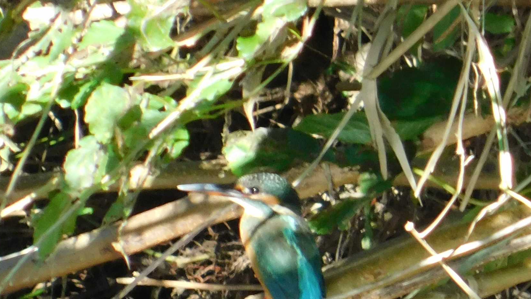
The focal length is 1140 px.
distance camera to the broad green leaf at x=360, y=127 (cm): 79.6
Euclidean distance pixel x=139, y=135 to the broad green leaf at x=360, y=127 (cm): 18.5
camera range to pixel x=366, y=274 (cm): 78.1
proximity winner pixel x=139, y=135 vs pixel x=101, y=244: pixel x=139, y=135
